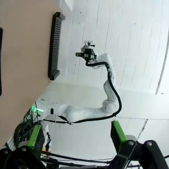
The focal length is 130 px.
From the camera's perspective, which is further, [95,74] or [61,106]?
[95,74]

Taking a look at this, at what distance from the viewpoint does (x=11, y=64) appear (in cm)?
39.2

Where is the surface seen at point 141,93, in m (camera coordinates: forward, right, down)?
(2.177, 1.035, 0.168)

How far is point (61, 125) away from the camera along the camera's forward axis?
2.487 m

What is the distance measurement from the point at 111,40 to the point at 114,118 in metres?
1.452

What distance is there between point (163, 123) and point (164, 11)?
91.98 inches

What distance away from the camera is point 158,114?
2.314 meters

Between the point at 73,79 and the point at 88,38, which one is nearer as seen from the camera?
the point at 88,38

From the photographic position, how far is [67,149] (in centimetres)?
273.4

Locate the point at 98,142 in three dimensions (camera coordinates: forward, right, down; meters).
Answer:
(2.634, 0.324, 1.298)

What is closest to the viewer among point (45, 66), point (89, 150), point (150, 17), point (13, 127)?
point (13, 127)

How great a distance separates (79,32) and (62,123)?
5.575 feet

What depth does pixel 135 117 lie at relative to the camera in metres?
2.334

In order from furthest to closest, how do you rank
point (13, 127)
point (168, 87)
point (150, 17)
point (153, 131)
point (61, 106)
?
point (153, 131)
point (168, 87)
point (150, 17)
point (61, 106)
point (13, 127)

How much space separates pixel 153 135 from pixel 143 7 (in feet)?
8.902

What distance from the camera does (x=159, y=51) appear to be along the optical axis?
1950mm

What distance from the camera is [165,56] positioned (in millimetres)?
1969

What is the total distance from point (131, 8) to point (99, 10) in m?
0.529

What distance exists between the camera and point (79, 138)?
8.523 feet

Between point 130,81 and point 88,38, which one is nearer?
point 88,38

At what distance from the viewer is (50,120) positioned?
2.376 metres

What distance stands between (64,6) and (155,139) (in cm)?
323.9

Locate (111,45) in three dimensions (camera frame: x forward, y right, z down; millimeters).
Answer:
(1965, 436, -627)
